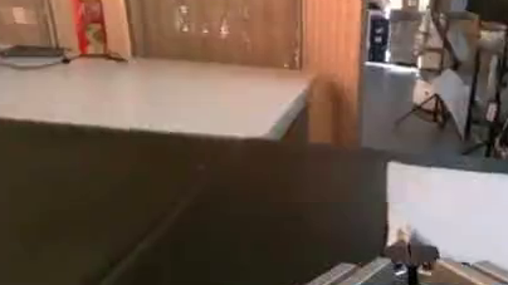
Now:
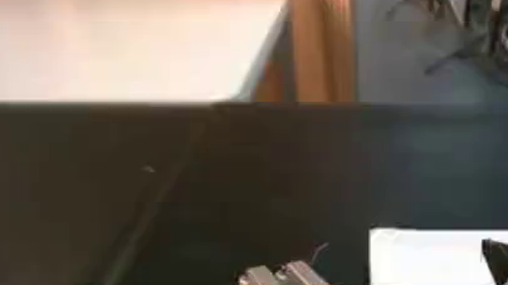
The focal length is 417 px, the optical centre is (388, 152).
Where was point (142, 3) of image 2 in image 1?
[195, 79]
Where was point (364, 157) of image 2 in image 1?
[351, 174]
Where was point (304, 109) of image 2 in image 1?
[312, 146]
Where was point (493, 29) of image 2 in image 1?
[489, 138]
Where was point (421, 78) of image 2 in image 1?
hidden
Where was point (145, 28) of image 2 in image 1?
[196, 94]
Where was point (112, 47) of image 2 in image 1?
[171, 103]
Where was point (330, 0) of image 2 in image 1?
[341, 90]
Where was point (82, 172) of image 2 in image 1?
[150, 165]
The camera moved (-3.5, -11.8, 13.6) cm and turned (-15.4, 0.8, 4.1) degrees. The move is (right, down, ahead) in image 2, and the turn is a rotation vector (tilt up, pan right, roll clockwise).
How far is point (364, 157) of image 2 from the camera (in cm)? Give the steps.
In image 1: (351, 174)
Lens distortion: small
Corrected for the turn = (351, 174) rotated by (15.4, -0.8, -4.1) degrees = (342, 63)
Parallax in y = 63 − 157 = -94 px
Pixels from centre = 63 − 152 = -89 px
Depth = (focal length × move down − pixels from centre × move ahead) / parallax = (417 × (-11.8) − (-89) × 13.6) / (-94) = (-4920.6 − (-1210.4)) / (-94) = -3710.2 / (-94) = 39.5 cm
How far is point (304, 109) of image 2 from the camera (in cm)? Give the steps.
In image 1: (312, 146)
Lens distortion: small
Corrected for the turn = (312, 146) rotated by (15.4, -0.8, -4.1) degrees = (298, 37)
Parallax in y = 37 − 109 = -72 px
Pixels from centre = 37 − 152 = -115 px
Depth = (focal length × move down − pixels from centre × move ahead) / parallax = (417 × (-11.8) − (-115) × 13.6) / (-72) = (-4920.6 − (-1564)) / (-72) = -3356.6 / (-72) = 46.6 cm
